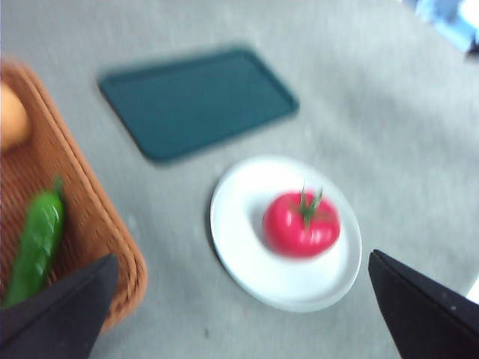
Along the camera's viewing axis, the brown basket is 30.7 cm out.
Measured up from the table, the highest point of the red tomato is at 6.0 cm.
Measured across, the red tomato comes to 8.7 cm.
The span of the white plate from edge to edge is 19.5 cm.
